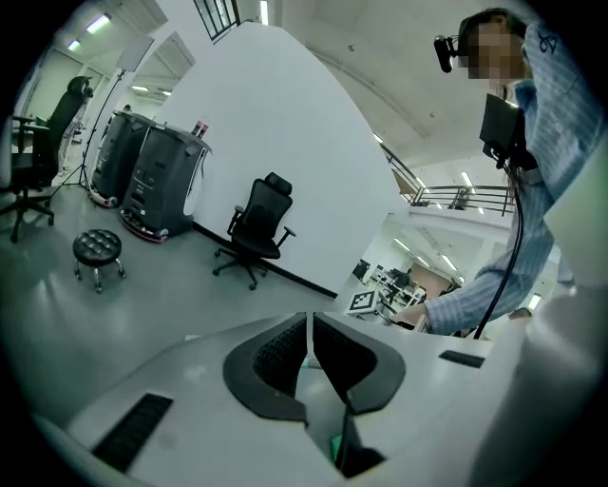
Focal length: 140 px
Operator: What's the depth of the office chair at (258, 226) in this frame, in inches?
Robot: 64.4 inches
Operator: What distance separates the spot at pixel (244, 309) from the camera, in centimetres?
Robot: 108.9 centimetres
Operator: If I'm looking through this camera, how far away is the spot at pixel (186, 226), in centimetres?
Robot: 147.1 centimetres
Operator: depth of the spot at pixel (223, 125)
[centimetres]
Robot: 135.5 centimetres
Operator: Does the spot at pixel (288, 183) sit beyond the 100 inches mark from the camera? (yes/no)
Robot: no
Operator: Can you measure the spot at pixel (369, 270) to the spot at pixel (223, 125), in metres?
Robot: 5.863 metres
